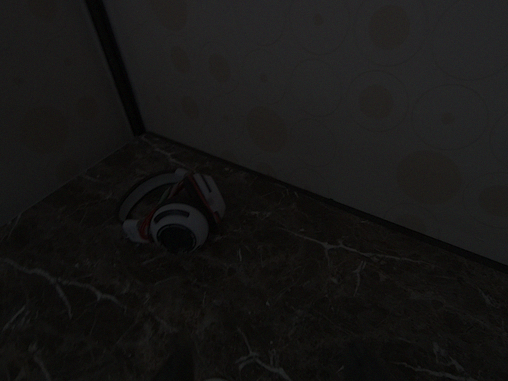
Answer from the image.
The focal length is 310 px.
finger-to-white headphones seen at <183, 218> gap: 445 mm
